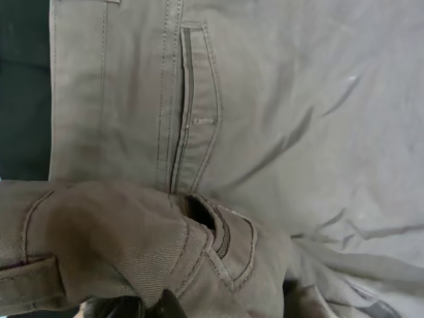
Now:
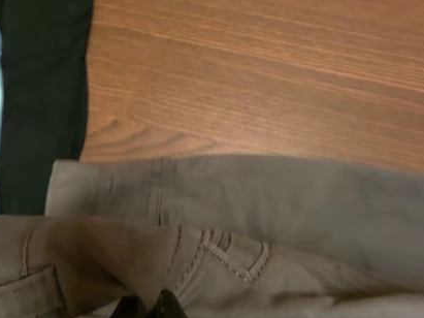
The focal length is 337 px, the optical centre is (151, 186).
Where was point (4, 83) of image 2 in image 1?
out of view
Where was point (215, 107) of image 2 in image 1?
out of view
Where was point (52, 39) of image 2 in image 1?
out of view
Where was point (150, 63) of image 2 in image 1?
out of view
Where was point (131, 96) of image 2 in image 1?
out of view
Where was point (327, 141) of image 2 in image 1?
out of view
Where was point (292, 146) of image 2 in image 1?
out of view
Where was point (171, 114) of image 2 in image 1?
out of view
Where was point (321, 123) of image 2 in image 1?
out of view
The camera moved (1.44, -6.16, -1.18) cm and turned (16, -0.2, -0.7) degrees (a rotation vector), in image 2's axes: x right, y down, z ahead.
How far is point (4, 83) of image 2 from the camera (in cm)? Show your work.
Same point in image 1: out of view, so can't triangulate
Estimated depth ≈ 30.0 cm
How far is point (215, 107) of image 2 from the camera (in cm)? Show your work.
Same point in image 1: out of view, so can't triangulate
Estimated depth ≈ 31.4 cm
